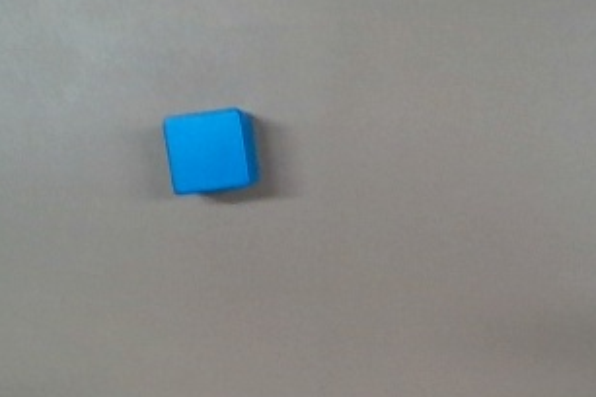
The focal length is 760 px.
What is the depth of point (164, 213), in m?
0.529
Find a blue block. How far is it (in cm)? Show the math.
Position in the image: (213, 156)
Edge pixels: (169, 157), (256, 146)
Size in pixels = √((256 − 169)² + (157 − 146)²) = 88 px
Physical size ≈ 5.5 cm
Distance from the camera = focal length × physical size / size in pixels = 760 × 5.5 / 88 = 47.5 cm
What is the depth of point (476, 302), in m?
0.536
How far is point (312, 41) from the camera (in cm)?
50.6
